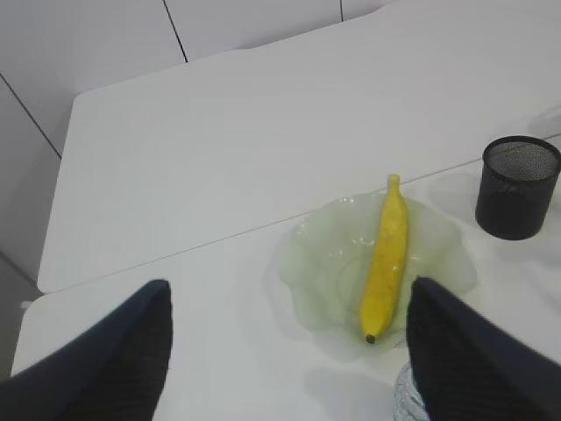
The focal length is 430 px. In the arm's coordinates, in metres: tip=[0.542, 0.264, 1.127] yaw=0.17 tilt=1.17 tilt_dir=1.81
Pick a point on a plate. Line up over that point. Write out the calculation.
Plate: pixel (320, 263)
Going straight down, the gripper lands: below the picture
Offset right in the picture ~ -0.006 m
Offset up in the picture ~ 0.276 m
Picture right, in the arm's axes = (cos(yaw), sin(yaw)) = (cos(0.17), sin(0.17)) = (0.986, 0.169)
Picture up, in the arm's axes = (-sin(yaw), cos(yaw)) = (-0.169, 0.986)
Move = offset right * picture right + offset up * picture up = -0.006 * (0.986, 0.169) + 0.276 * (-0.169, 0.986) = (-0.053, 0.271) m
Goal = tip + move = (0.542, 0.264) + (-0.053, 0.271) = (0.489, 0.535) m
Length of the move = sqrt((-0.053)**2 + 0.271**2) = 0.276 m
Already lined up (within 0.02 m)? 0.276 >= 0.02, so no
